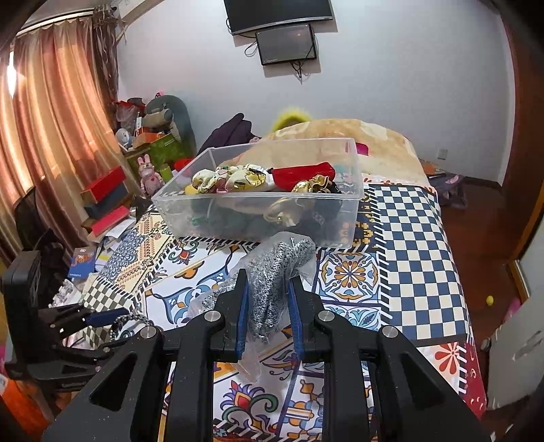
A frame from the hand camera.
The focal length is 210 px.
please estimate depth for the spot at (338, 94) 124.0 centimeters
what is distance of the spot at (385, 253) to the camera 20.5 centimeters
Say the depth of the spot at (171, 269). 25.7 centimeters
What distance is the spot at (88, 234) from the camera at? 88.6 centimeters
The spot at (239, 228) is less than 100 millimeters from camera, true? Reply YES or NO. NO
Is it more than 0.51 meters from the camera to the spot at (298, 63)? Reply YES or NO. YES
